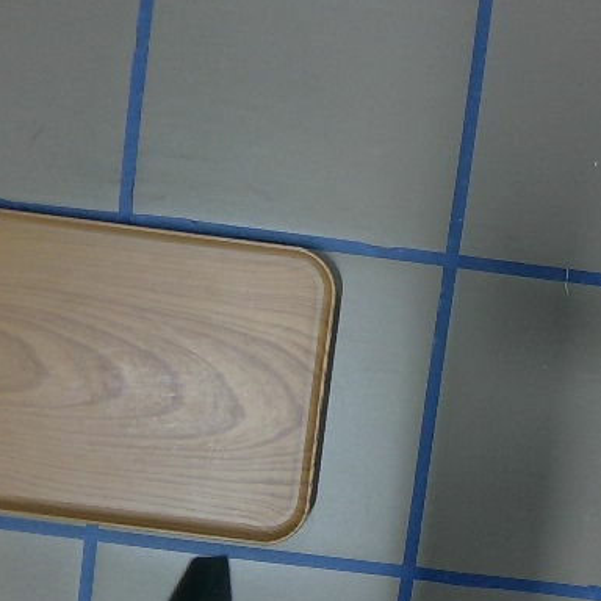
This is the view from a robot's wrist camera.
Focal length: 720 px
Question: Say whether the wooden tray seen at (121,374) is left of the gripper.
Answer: yes

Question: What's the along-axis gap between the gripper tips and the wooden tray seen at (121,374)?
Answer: 14.9 inches

